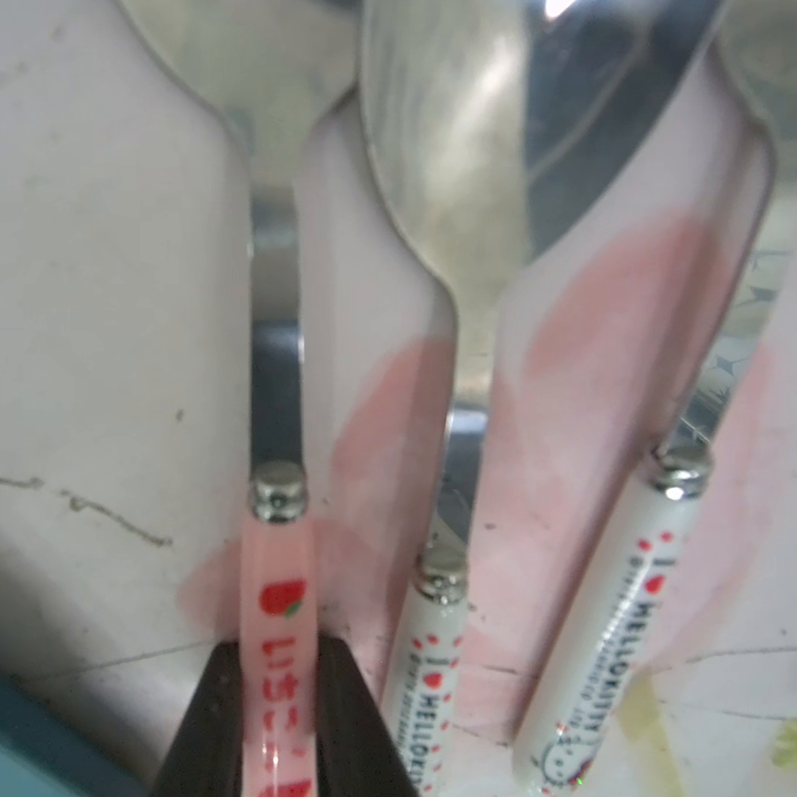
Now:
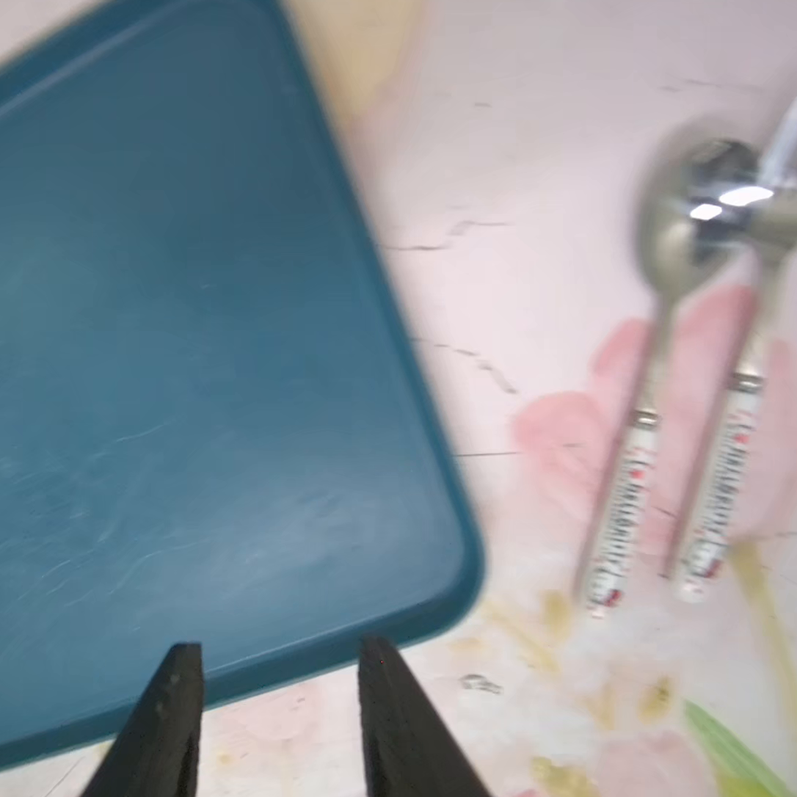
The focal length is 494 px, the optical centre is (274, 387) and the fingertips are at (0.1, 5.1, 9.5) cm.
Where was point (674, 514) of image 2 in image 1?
[522, 671]
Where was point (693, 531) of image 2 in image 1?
[555, 723]
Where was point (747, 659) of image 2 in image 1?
[625, 794]
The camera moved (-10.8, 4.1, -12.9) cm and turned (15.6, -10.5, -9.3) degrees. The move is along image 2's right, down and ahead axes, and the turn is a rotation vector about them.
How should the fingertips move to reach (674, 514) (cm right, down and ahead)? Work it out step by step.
Same point in image 1: (522, 671)
Lens distortion: small
Corrected for the turn = (522, 671) rotated by (-15.6, 10.5, 9.3) degrees = (654, 1017)
Shift in y = 1017 - 514 = 503 px
Pixels from centre = 1017 - 387 = 630 px
Depth = (focal length * move down - pixels from centre * move ahead) / shift = (494 * 4.1 - 630 * (-12.9)) / 503 = (2025.4 - (-8127)) / 503 = 10152.4 / 503 = 20.2 cm
Right of the camera ≈ 16.4 cm
Down from the camera ≈ 4.9 cm
Offset = (right, down, depth) - fingertips = (16.4, 4.9, 20.2) - (0.1, 5.1, 9.5) = (16.3, -0.2, 10.7) cm
Would closing now pinch that exact spot? no
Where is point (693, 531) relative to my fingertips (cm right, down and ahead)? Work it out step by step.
Same point in image 1: (555, 723)
Lens distortion: small
Corrected for the turn = (555, 723) rotated by (-15.6, 10.5, 9.3) degrees = (711, 1137)
Shift in y = 1137 - 531 = 606 px
Pixels from centre = 1137 - 387 = 750 px
Depth = (focal length * move down - pixels from centre * move ahead) / shift = (494 * 4.1 - 750 * (-12.9)) / 606 = (2025.4 - (-9675)) / 606 = 11700.4 / 606 = 19.3 cm
Right of the camera ≈ 16.4 cm
Down from the camera ≈ 5.3 cm
Offset = (right, down, depth) - fingertips = (16.4, 5.3, 19.3) - (0.1, 5.1, 9.5) = (16.3, 0.2, 9.8) cm
Would closing now pinch that exact spot? no
